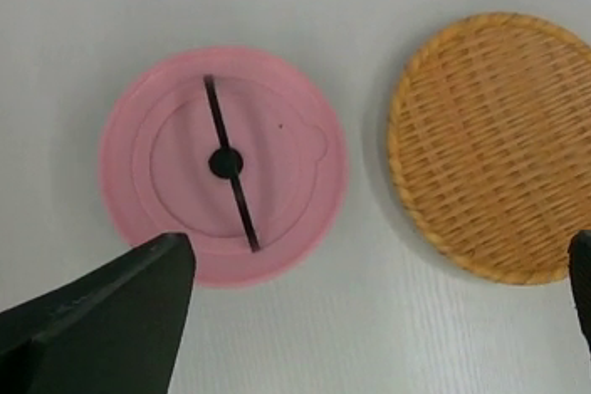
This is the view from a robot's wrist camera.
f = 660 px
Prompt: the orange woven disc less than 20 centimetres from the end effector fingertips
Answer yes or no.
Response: no

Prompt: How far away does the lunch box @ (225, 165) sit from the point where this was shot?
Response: It's 35.4 centimetres away.

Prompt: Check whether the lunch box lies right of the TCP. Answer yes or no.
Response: no

